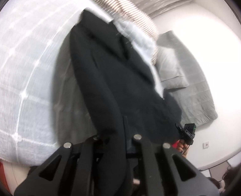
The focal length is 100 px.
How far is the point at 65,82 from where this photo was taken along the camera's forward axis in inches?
6.93

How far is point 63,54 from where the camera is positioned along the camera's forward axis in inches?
7.50

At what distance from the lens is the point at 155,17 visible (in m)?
1.85

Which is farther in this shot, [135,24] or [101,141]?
[135,24]

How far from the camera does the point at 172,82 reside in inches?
40.03

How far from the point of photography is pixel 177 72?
41.00 inches

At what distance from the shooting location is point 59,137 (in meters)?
0.13

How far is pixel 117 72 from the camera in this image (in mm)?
333

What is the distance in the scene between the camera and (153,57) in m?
1.00

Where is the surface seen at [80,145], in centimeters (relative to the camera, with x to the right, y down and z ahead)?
(-3.7, 4.6, 7.7)

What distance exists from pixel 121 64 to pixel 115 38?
14.1 centimetres

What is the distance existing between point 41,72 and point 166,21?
274.5cm

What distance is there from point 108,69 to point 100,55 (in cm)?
5.5

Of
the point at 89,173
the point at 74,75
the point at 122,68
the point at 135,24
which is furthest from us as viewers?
the point at 135,24

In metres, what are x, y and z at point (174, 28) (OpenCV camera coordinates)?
(1.230, -1.548, 1.466)

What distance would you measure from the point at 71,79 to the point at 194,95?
133.5 cm

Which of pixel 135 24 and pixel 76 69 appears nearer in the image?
pixel 76 69

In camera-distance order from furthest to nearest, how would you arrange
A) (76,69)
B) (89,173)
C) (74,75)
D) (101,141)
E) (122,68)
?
1. (122,68)
2. (74,75)
3. (76,69)
4. (101,141)
5. (89,173)

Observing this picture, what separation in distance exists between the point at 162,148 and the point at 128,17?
3.147 ft

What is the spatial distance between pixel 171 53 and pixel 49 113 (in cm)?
155.0

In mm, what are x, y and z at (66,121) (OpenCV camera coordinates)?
(-98, 43, 154)

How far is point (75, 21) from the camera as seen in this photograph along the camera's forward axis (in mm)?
255
